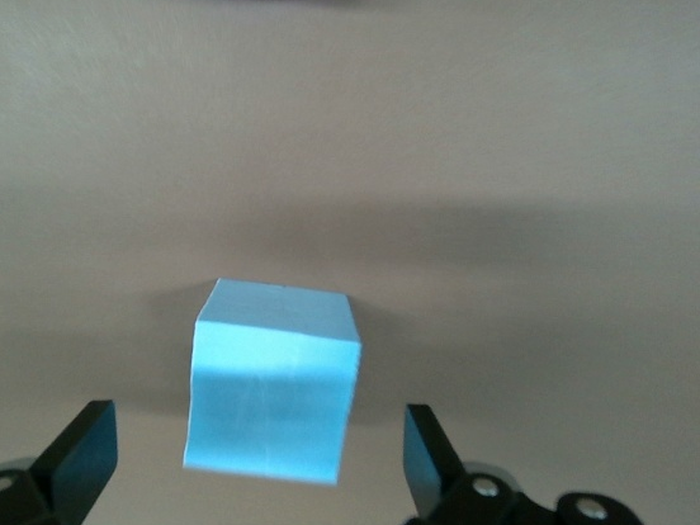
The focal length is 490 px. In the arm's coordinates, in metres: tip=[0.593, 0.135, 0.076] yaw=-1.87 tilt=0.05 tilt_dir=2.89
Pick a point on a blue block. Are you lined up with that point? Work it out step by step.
Blue block: pixel (273, 379)
Spot straight below the gripper: (266, 396)
Error right in the picture ≈ 0.002 m
Error up in the picture ≈ 0.006 m
Picture right, in the arm's axes = (cos(yaw), sin(yaw)) = (cos(-1.87), sin(-1.87)) = (-0.295, -0.956)
Picture up, in the arm's axes = (-sin(yaw), cos(yaw)) = (0.956, -0.295)
Move = error right × picture right + error up × picture up = 0.002 × (-0.295, -0.956) + 0.006 × (0.956, -0.295) = (0.005, -0.004) m
Target = tip + move = (0.593, 0.135) + (0.005, -0.004) = (0.598, 0.131) m
Length of the move = √(0.005² + (-0.004)²) = 0.006 m
Lined up (within 0.02 m)? 0.006 < 0.02, so yes
